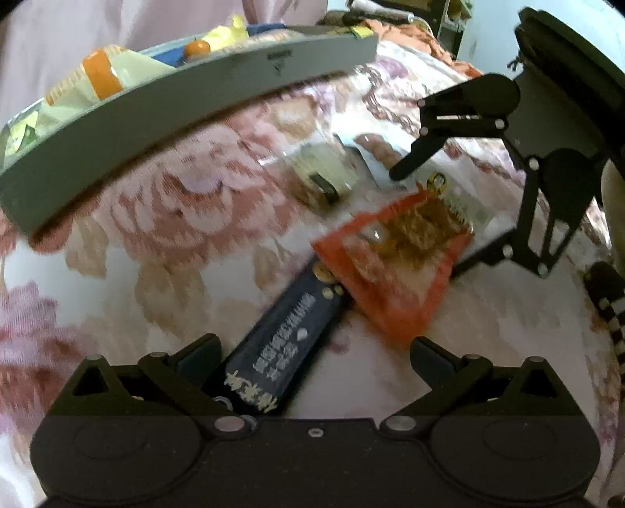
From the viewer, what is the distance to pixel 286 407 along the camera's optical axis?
0.422 feet

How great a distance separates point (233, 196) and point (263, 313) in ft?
0.264

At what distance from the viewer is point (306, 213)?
201mm

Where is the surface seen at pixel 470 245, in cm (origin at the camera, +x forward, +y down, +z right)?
(20.7, -1.9, 12.2)

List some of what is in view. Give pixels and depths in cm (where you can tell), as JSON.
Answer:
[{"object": "long grey tray", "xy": [156, 117], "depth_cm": 11.6}, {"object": "dark blue stick pack", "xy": [285, 340], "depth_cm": 13.8}, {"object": "white packet", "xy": [449, 192]}, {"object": "clear-wrapped green cake", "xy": [320, 176]}]

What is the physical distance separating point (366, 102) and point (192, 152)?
0.833 ft

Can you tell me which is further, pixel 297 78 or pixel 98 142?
pixel 297 78

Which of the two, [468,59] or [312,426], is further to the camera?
[468,59]

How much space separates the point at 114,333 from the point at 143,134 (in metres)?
0.103

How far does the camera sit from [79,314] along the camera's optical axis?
0.370 ft

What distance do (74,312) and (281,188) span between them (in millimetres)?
158

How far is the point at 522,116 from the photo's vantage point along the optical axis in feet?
0.457

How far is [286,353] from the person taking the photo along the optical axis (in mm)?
135

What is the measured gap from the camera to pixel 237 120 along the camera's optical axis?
175 mm

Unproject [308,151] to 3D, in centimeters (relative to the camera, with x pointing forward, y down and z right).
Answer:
(21.0, -9.1, -0.6)

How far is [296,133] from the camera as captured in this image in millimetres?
220

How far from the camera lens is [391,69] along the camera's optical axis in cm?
32.1

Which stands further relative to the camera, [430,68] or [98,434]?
[430,68]
